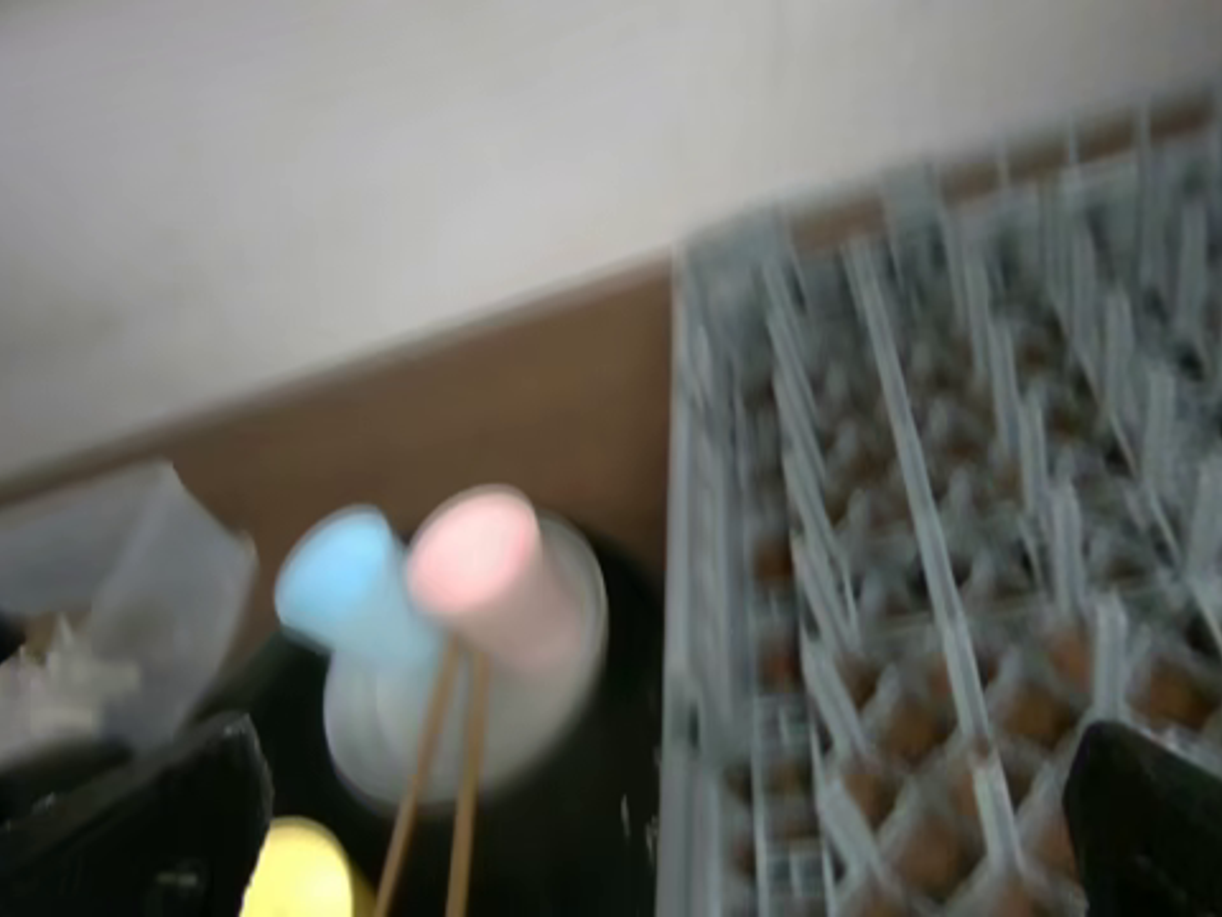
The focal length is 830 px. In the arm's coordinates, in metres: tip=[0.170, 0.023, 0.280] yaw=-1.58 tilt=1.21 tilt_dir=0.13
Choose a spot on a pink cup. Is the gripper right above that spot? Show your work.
Pink cup: at (490, 587)
Going straight down, the gripper lands: below the picture
Gap right in the picture ~ -0.170 m
Gap up in the picture ~ 0.198 m
Picture right, in the arm's axes = (cos(yaw), sin(yaw)) = (cos(-1.58), sin(-1.58)) = (-0.009, -1.000)
Picture up, in the arm's axes = (-sin(yaw), cos(yaw)) = (1.000, -0.009)
Move = gap right * picture right + gap up * picture up = -0.170 * (-0.009, -1.000) + 0.198 * (1.000, -0.009) = (0.200, 0.168) m
Target = tip + move = (0.170, 0.023) + (0.200, 0.168) = (0.370, 0.191) m
Length of the move = sqrt(0.200**2 + 0.168**2) = 0.261 m
Lined up (within 0.02 m)? 0.261 >= 0.02, so no
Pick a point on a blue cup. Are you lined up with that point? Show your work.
Blue cup: at (347, 610)
Going straight down, the gripper lands: below the picture
Gap right in the picture ~ -0.259 m
Gap up in the picture ~ 0.206 m
Picture right, in the arm's axes = (cos(yaw), sin(yaw)) = (cos(-1.58), sin(-1.58)) = (-0.009, -1.000)
Picture up, in the arm's axes = (-sin(yaw), cos(yaw)) = (1.000, -0.009)
Move = gap right * picture right + gap up * picture up = -0.259 * (-0.009, -1.000) + 0.206 * (1.000, -0.009) = (0.208, 0.257) m
Target = tip + move = (0.170, 0.023) + (0.208, 0.257) = (0.378, 0.280) m
Length of the move = sqrt(0.208**2 + 0.257**2) = 0.331 m
Lined up (within 0.02 m)? 0.331 >= 0.02, so no
